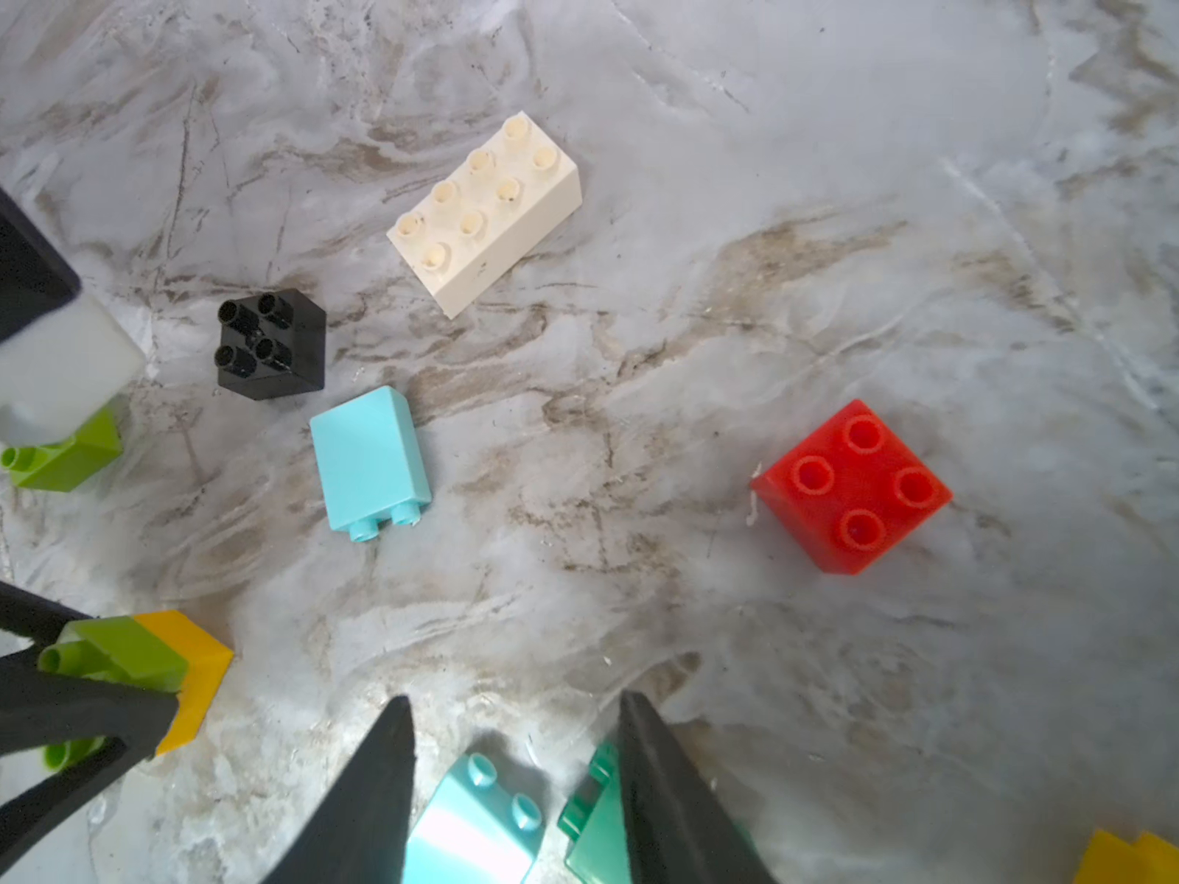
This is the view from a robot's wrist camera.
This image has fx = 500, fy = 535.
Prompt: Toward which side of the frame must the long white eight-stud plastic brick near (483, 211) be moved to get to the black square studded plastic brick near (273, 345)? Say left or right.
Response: Left

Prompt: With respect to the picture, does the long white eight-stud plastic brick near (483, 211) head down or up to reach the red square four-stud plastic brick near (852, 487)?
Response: Down

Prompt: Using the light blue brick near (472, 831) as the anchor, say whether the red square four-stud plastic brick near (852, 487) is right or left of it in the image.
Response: Right

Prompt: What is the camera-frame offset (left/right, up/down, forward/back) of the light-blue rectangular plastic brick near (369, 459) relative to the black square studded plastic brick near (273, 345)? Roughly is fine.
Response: 36 mm to the right; 37 mm down; 7 mm back

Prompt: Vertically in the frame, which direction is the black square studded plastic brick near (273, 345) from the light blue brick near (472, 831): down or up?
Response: Up

